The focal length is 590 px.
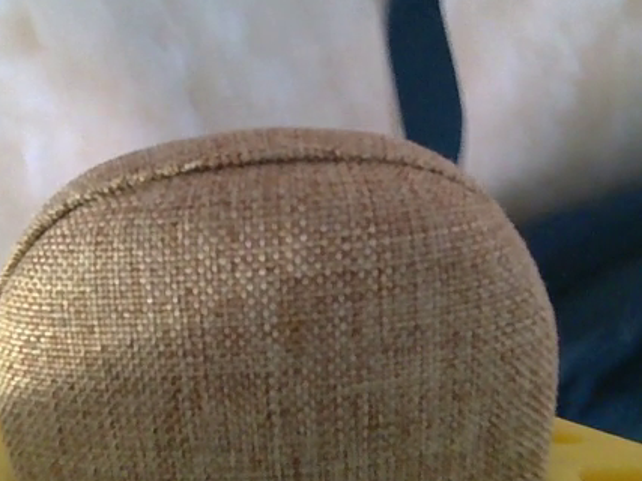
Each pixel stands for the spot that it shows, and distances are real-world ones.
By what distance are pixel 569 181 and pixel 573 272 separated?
80 millimetres

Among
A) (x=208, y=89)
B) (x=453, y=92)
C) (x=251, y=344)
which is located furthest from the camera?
(x=453, y=92)

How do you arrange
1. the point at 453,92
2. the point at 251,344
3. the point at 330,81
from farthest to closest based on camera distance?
the point at 453,92 > the point at 330,81 > the point at 251,344

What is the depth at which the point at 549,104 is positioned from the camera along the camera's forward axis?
0.262 m

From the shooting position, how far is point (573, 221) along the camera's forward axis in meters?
0.245

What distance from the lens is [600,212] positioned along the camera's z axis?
0.821ft

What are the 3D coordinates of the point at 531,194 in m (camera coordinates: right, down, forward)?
(0.099, -0.022, 0.284)

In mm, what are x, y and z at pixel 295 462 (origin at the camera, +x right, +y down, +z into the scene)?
(-3, 21, 58)

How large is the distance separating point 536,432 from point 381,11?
16.2cm

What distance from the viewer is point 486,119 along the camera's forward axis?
0.803 ft

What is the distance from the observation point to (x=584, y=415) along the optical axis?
0.681 feet

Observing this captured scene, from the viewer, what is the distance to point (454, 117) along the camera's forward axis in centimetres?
23.4

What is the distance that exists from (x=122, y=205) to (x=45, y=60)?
0.114 m

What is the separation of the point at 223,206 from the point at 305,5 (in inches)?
5.62

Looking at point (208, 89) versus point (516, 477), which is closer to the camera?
point (516, 477)

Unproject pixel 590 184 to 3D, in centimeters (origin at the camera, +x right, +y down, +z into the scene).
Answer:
(13.5, -2.9, 30.6)

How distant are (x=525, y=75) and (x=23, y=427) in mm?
237

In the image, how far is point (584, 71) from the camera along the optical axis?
0.264 m

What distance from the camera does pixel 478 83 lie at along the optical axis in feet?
0.767

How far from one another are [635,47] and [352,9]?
16.0 centimetres

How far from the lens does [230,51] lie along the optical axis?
0.569ft

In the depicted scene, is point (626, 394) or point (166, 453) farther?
point (626, 394)

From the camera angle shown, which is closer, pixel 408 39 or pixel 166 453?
pixel 166 453
